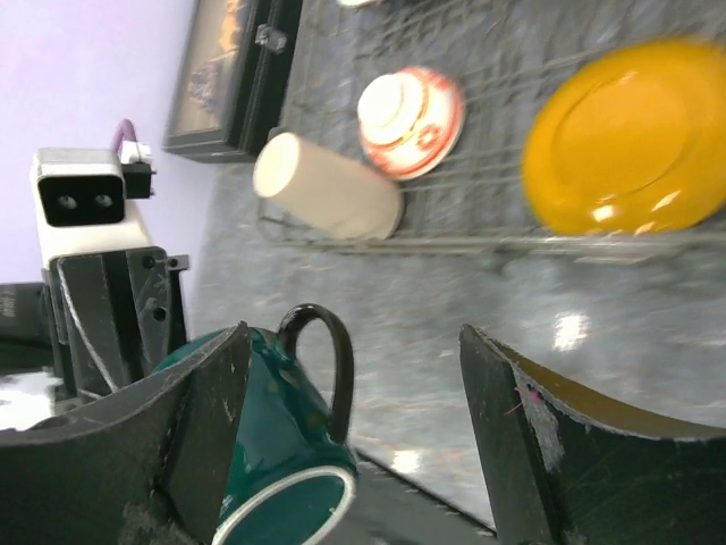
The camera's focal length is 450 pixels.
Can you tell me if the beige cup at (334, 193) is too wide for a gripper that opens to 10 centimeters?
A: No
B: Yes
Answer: A
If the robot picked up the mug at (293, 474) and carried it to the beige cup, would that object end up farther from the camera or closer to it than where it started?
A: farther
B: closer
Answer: A
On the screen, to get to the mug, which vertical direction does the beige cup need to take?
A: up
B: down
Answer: B
